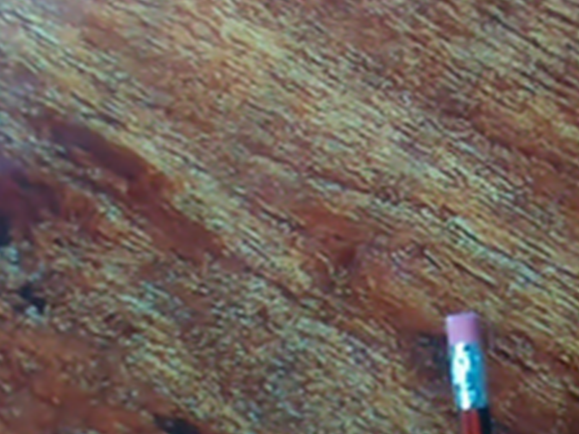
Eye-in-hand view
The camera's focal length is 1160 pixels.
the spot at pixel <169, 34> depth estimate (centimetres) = 31.9
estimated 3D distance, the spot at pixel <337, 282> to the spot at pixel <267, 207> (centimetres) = 2.7
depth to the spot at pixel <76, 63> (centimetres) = 32.3
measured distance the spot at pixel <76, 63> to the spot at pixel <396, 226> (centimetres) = 9.6
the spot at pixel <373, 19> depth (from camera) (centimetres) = 30.9
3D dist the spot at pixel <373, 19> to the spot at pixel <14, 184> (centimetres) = 10.5
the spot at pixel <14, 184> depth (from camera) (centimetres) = 32.7
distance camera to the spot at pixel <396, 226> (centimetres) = 31.0
